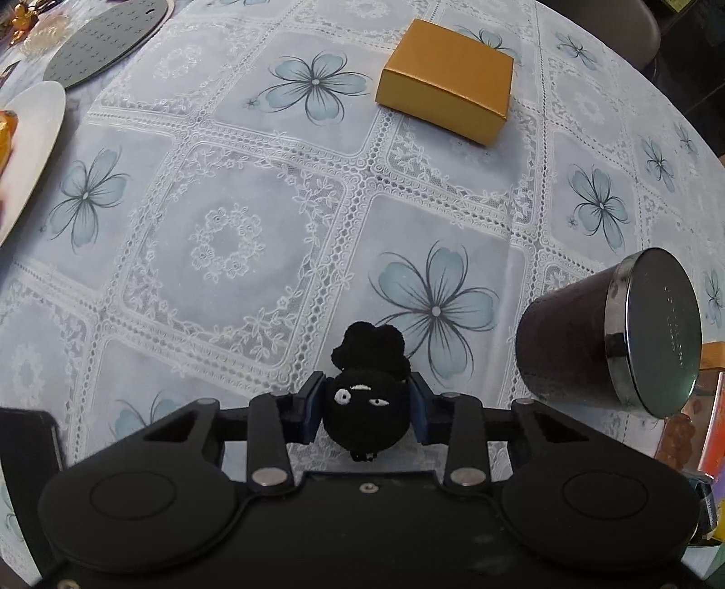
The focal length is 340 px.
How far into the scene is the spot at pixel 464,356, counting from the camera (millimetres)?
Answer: ~190 millimetres
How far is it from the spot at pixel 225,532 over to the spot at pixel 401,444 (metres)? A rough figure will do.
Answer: ~0.14 metres
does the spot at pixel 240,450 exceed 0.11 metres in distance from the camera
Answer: yes
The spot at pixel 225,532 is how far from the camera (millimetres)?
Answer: ~43 millimetres
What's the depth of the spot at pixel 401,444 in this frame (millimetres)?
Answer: ~175 millimetres
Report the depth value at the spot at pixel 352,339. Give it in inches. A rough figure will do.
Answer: ~6 inches
